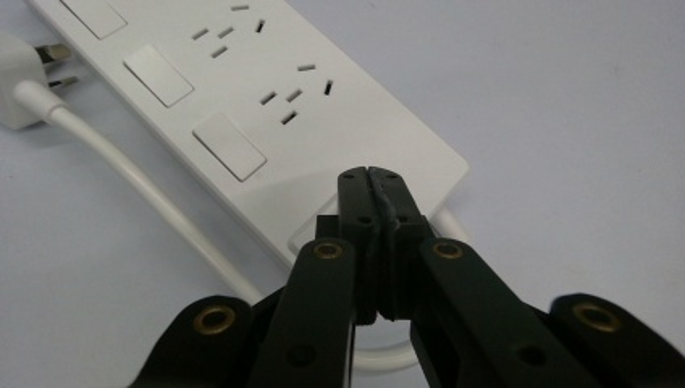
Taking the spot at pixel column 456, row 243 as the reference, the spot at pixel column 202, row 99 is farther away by 2.7in.
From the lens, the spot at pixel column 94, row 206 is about 5.9in away.
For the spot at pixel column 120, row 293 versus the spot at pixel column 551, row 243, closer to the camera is the spot at pixel column 120, row 293.
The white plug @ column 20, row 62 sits 5.2in from the camera.
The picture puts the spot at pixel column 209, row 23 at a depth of 6.2in.
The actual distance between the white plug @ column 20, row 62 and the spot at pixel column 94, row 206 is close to 2.4in.
